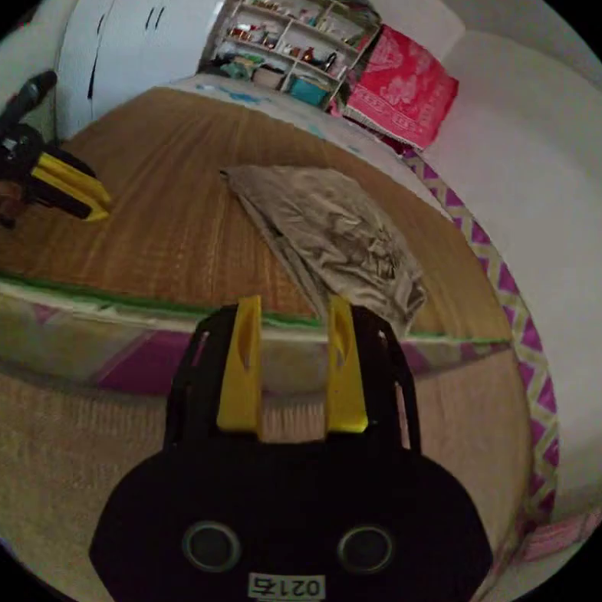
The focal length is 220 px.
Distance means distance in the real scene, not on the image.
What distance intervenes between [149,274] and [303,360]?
25.9 cm

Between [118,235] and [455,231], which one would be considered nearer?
[118,235]

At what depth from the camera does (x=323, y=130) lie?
1117 mm

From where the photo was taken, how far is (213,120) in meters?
0.622

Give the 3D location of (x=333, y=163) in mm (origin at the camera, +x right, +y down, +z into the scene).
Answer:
(140, -588, 823)

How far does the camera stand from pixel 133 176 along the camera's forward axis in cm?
33.6

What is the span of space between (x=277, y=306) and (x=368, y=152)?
1518 millimetres

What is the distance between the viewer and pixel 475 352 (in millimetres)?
623

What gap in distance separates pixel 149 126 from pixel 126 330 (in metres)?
0.681

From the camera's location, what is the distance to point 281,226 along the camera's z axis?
0.421 meters

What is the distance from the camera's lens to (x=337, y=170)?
0.799 metres

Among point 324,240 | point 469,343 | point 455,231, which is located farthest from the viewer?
point 455,231

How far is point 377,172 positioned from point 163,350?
52.26 inches

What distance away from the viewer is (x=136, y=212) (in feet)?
1.001

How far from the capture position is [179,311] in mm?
268

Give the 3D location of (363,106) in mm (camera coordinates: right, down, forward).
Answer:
(588, -1789, 1476)

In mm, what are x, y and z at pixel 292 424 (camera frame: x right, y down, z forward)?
(-11, 164, 263)

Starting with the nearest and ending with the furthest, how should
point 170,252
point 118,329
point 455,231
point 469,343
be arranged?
1. point 118,329
2. point 170,252
3. point 469,343
4. point 455,231

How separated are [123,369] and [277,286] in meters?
0.260

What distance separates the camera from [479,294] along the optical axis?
947 mm

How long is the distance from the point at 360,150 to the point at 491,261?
1246mm

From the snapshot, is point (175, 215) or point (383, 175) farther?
point (383, 175)

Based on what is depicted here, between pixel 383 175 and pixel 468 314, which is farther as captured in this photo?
pixel 383 175
